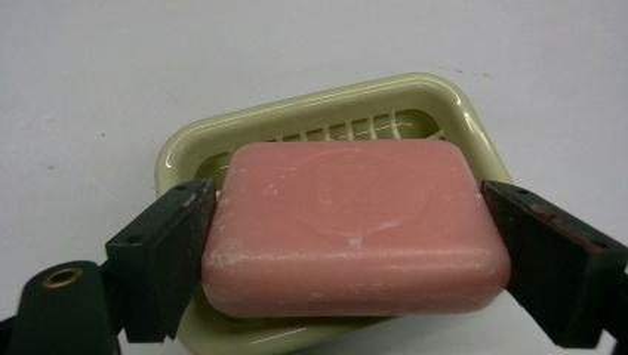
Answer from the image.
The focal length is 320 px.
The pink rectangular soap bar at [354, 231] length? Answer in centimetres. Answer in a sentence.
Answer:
The span of the pink rectangular soap bar at [354, 231] along its longest direction is 6.8 centimetres.
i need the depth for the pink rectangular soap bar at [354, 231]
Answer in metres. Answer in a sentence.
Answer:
The distance from the camera to the pink rectangular soap bar at [354, 231] is 0.073 metres.
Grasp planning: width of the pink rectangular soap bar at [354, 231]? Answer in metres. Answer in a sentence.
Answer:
To fit around the pink rectangular soap bar at [354, 231], the fingers should spread 0.046 metres.
